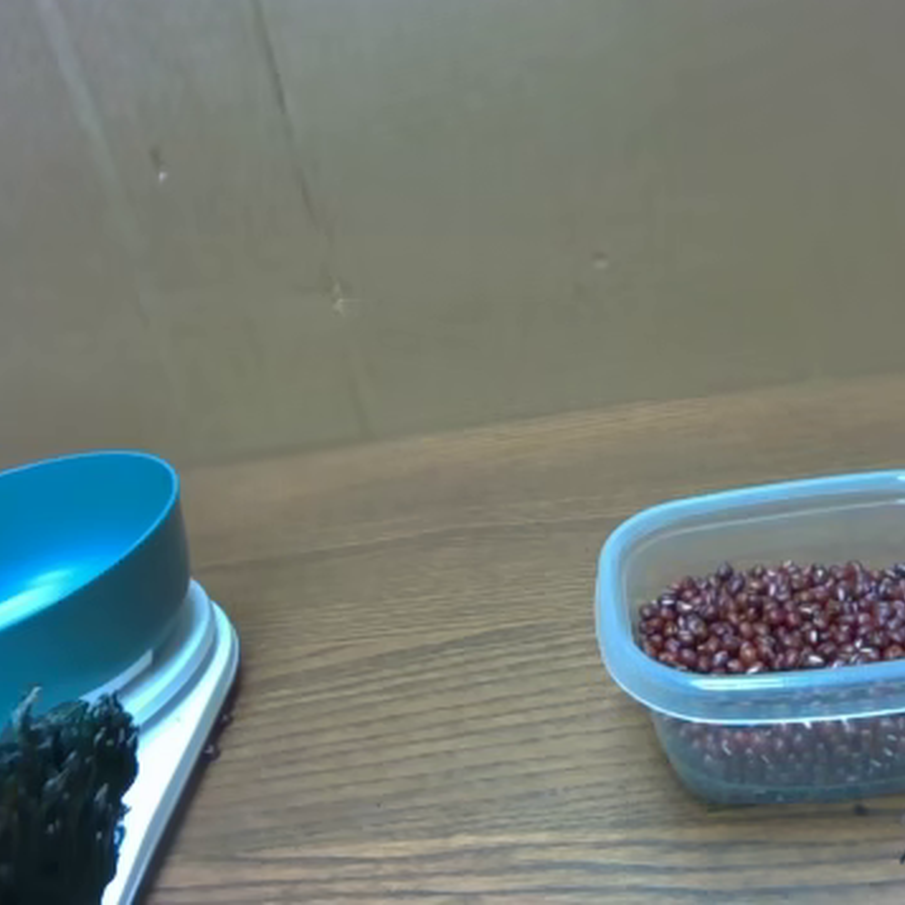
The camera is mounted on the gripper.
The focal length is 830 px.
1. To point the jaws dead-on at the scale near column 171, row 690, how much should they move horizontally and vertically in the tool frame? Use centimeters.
left by 15.8, down by 17.0
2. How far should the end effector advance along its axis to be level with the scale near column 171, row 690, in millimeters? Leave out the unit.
203
